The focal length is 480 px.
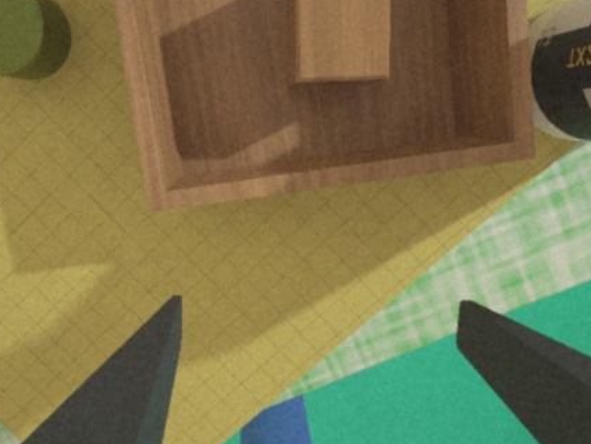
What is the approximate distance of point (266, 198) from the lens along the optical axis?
23.1cm

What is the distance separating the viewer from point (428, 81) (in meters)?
0.223

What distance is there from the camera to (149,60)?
17.5cm

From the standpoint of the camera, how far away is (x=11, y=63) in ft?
0.585

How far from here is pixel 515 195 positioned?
0.802 ft

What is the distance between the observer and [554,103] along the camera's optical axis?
0.679 ft

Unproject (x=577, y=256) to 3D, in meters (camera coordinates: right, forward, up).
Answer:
(0.135, 0.254, -0.015)

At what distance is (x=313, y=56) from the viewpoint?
0.172 meters

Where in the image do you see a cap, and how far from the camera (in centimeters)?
(7, 27), 17.5 centimeters

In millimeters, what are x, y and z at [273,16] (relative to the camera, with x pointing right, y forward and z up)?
(-11, 210, 93)

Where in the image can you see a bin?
[231, 20]

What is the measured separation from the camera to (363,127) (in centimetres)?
22.5

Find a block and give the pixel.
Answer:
(338, 10)
